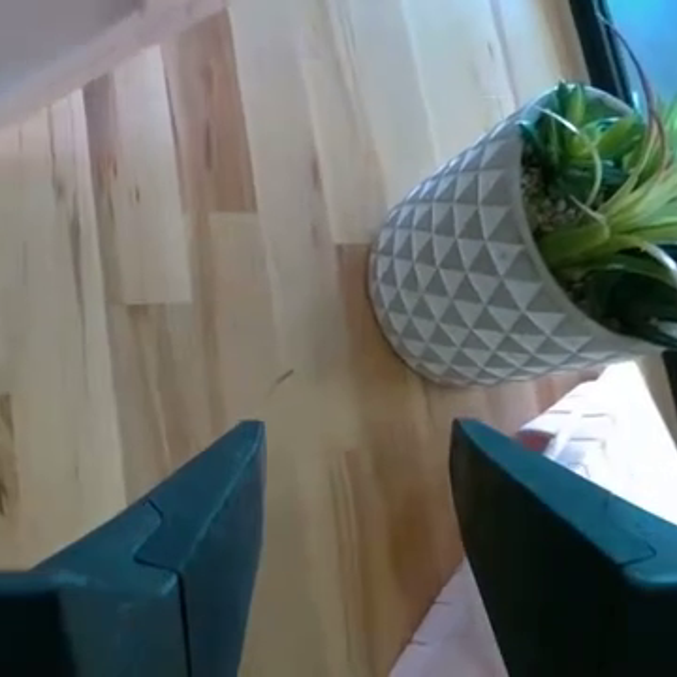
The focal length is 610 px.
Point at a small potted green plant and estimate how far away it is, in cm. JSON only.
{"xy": [580, 241], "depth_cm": 25.8}
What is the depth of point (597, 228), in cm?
24.9
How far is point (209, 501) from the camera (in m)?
0.073
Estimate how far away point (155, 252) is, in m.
0.310
